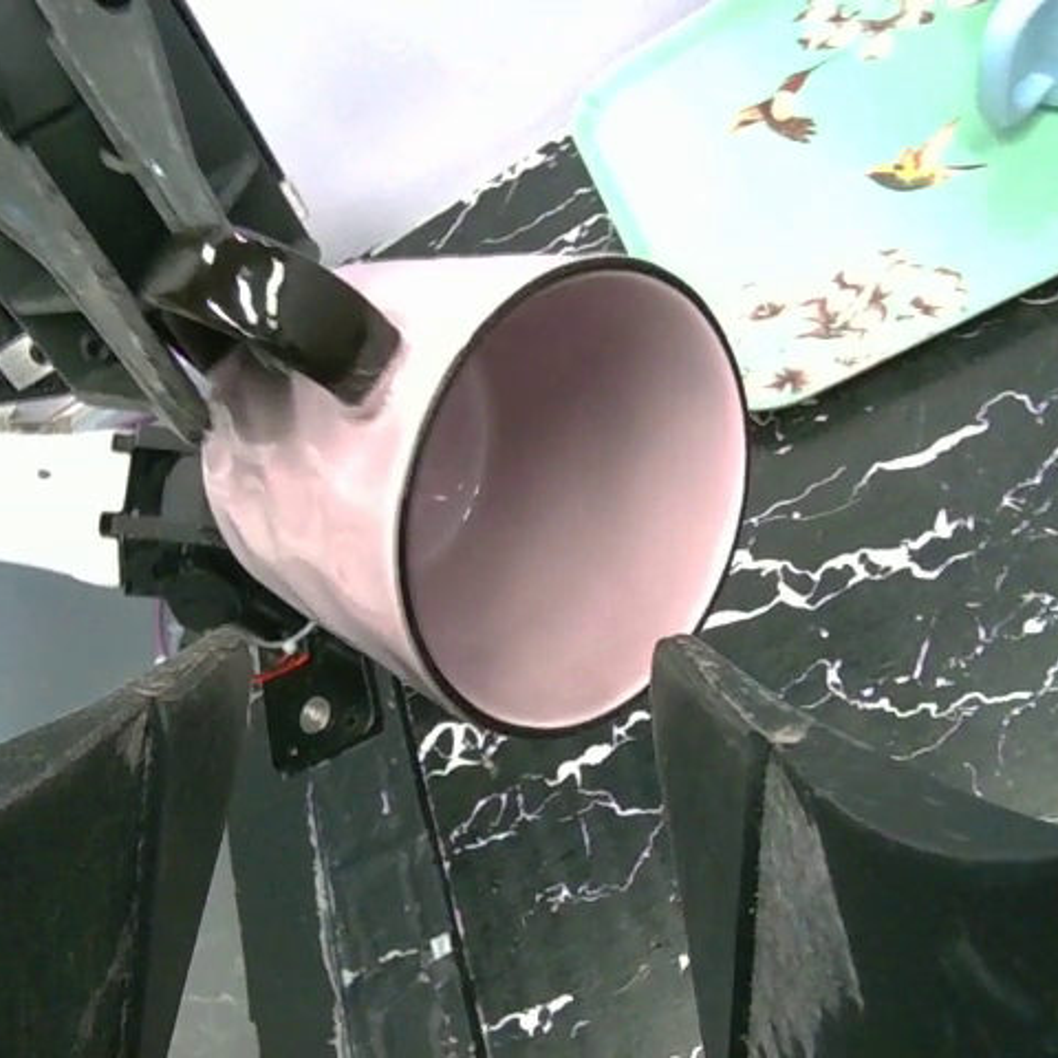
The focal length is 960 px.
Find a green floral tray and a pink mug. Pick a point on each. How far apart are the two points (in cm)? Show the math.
Green floral tray: at (807, 175), depth ≈ 53.1 cm
Pink mug: at (490, 516), depth ≈ 22.2 cm
Offset across the image ≈ 26.4 cm
Depth offset = 53.1 - 22.2 = 30.9 cm
Distance = √(offset across the image² + depth offset²) = √(26.4² + 30.9²) = 40.6 cm
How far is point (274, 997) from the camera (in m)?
0.473
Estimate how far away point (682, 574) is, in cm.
19.3
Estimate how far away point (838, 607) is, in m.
0.425
